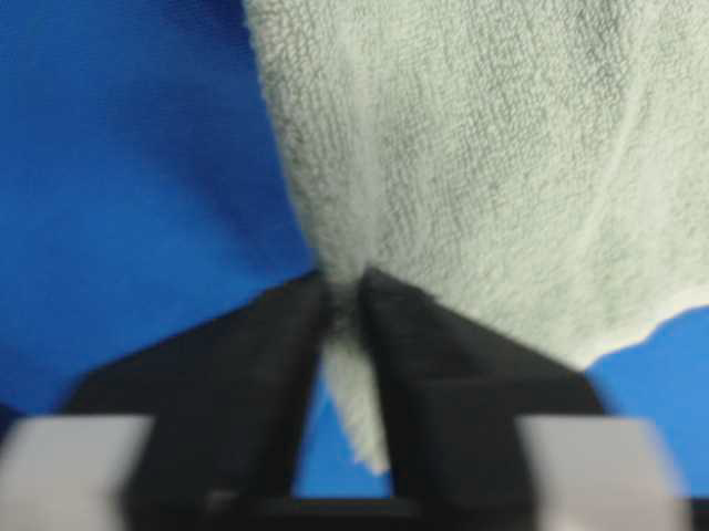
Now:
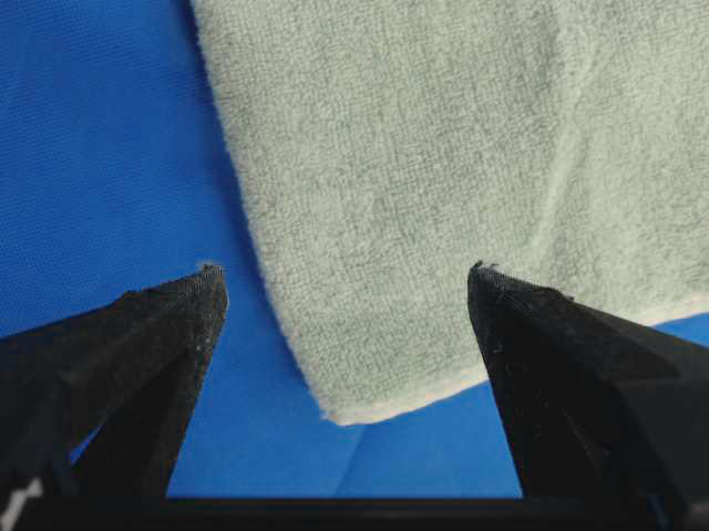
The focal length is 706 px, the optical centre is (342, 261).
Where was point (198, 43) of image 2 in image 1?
out of view
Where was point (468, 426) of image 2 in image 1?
hidden
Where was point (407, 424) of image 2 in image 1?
hidden
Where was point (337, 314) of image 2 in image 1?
hidden
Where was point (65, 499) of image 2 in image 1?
on the gripper
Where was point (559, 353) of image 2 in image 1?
on the gripper
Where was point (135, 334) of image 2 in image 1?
on the gripper
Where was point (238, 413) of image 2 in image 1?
hidden
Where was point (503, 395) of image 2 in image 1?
on the gripper
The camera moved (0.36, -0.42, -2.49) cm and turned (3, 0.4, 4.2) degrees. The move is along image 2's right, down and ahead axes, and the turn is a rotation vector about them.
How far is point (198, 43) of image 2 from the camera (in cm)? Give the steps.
Match in image 1: out of view, so can't triangulate
Depth ≈ 22.8 cm
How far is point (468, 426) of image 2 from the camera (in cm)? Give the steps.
Match in image 1: hidden, so can't triangulate
Depth ≈ 26.7 cm
